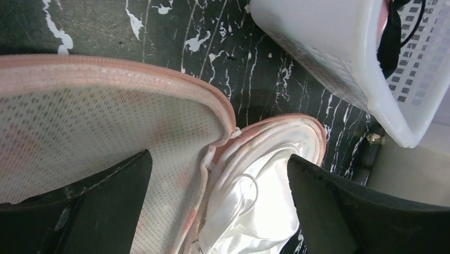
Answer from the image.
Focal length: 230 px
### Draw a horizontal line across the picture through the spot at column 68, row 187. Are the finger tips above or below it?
above

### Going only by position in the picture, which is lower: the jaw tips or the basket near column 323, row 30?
the jaw tips

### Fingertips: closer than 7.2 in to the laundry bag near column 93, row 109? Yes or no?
yes

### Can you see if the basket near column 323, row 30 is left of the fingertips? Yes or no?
no

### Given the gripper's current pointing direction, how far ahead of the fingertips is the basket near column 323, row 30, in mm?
approximately 23 mm

